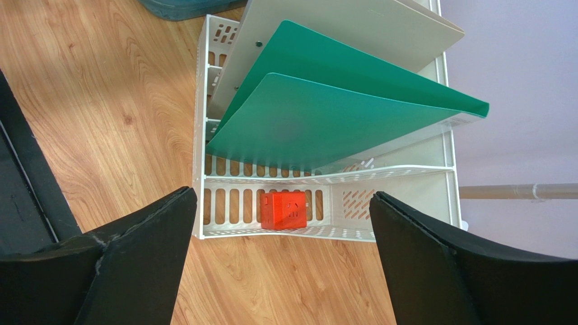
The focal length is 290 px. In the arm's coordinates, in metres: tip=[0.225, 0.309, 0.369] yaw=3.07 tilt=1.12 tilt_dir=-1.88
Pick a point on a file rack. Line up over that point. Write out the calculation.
File rack: at (224, 203)
Going straight down, the gripper lands at: (187, 209)
Offset right in the image ≈ 0.058 m
Offset up in the image ≈ 0.010 m
Image right, in the arm's axes = (cos(yaw), sin(yaw)) = (cos(3.07), sin(3.07)) = (-0.997, 0.072)
Image up, in the arm's axes = (-sin(yaw), cos(yaw)) = (-0.072, -0.997)
Move = offset right × image right + offset up × image up = 0.058 × (-0.997, 0.072) + 0.010 × (-0.072, -0.997) = (-0.059, -0.006) m
Goal = tip + move = (0.225, 0.309) + (-0.059, -0.006) = (0.166, 0.303) m
Distance to move = √((-0.059)² + (-0.006)²) = 0.059 m
Lined up already (within 0.02 m)? 0.059 ≥ 0.02, so no
